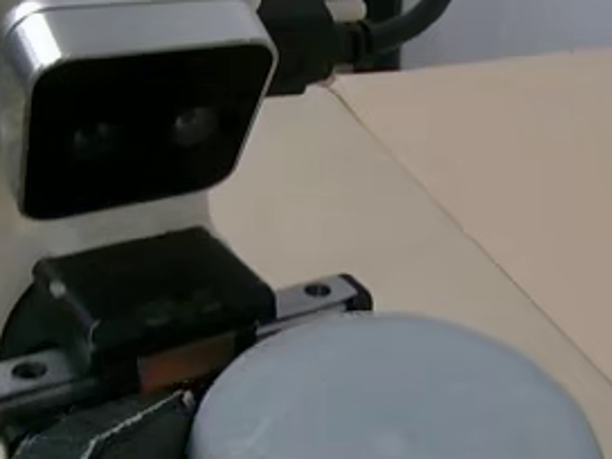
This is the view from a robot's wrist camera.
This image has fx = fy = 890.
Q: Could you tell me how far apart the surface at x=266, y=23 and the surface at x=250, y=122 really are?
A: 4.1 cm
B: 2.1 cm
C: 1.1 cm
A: B
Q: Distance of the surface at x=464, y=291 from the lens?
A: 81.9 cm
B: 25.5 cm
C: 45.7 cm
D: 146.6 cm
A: C
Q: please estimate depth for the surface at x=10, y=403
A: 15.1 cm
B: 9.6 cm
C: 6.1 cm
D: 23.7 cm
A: A
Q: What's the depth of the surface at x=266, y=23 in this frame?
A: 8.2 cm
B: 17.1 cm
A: B
